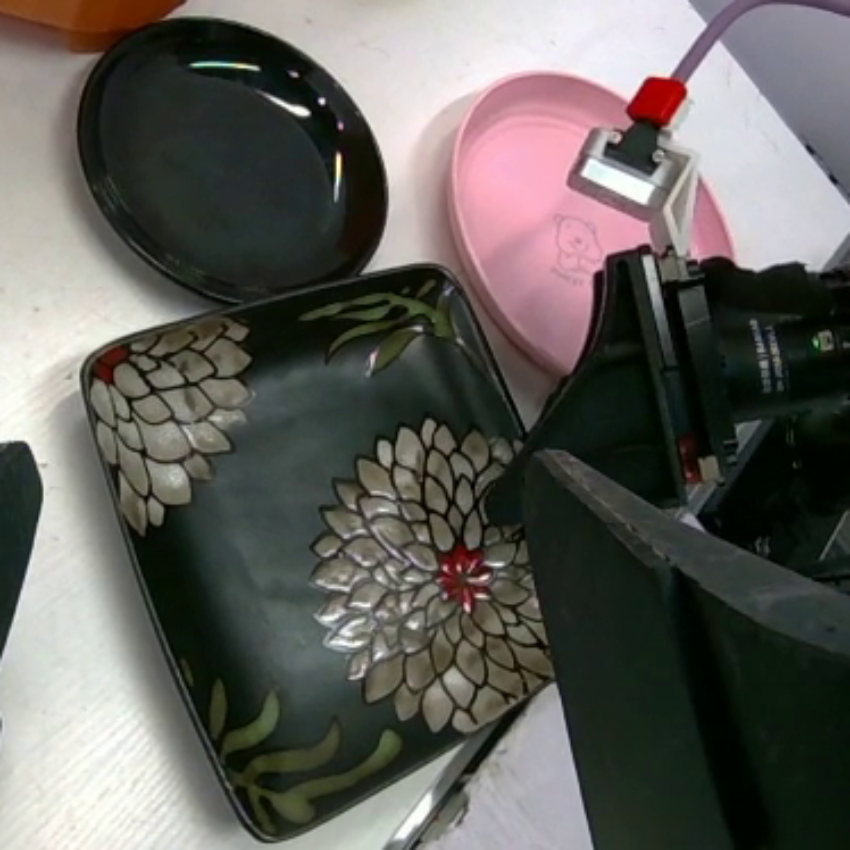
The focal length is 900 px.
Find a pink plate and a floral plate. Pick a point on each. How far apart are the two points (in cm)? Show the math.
Pink plate: pixel (535, 239), depth ~ 49.3 cm
Floral plate: pixel (303, 448), depth ~ 37.9 cm
Gap across the image ~ 16.5 cm
Depth gap = 49.3 - 37.9 = 11.4 cm
Distance = sqrt(gap across the image**2 + depth gap**2) = sqrt(16.5**2 + 11.4**2) = 20.1 cm
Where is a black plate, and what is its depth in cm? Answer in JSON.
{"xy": [230, 160], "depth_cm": 41.6}
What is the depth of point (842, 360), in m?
0.325
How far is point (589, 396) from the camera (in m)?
0.338
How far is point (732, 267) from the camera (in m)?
0.345
